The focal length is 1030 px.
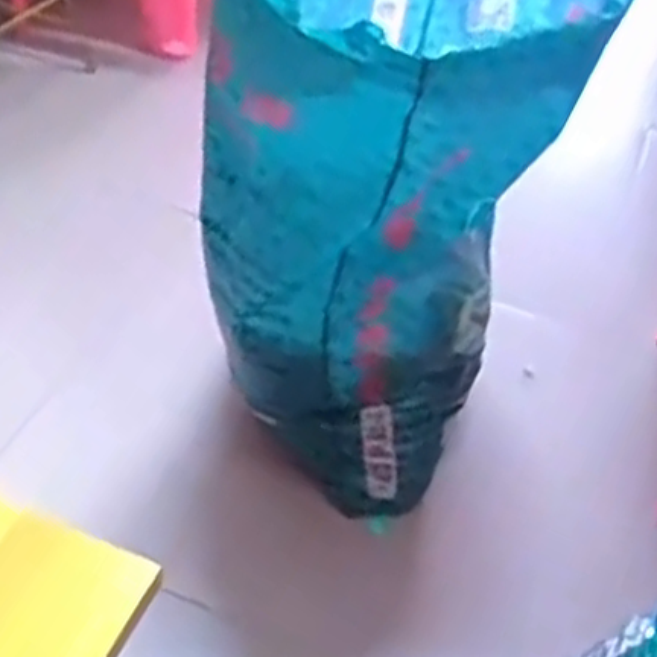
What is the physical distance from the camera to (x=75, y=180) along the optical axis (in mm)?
1483

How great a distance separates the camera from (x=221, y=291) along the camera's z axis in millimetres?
1021

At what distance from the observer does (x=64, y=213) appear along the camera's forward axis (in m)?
1.517

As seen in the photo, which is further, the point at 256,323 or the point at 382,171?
the point at 256,323

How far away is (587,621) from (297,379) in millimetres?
581

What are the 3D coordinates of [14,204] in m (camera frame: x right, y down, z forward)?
(-0.470, -0.186, 1.539)

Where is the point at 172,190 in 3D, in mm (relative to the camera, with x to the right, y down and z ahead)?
(-215, -190, 1412)

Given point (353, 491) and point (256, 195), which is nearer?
point (256, 195)

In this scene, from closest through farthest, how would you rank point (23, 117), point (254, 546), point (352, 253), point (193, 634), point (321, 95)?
point (321, 95) < point (352, 253) < point (193, 634) < point (254, 546) < point (23, 117)

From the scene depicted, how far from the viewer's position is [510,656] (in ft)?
4.461

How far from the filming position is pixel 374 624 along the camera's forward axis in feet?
4.460

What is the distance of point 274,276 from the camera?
980 millimetres

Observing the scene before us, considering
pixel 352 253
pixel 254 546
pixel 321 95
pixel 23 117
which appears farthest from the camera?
pixel 23 117

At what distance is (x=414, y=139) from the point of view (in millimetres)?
816

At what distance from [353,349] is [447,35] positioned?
0.336m

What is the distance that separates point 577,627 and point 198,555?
499 mm

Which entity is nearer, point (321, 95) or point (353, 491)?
point (321, 95)

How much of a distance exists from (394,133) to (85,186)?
2.583 feet

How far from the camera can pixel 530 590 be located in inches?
53.82

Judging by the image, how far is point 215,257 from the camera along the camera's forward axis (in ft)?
3.303

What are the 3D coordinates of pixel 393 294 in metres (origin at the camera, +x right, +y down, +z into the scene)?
(0.063, -0.033, 0.996)

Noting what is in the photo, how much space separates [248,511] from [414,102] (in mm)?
691

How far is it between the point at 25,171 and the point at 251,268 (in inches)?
26.21
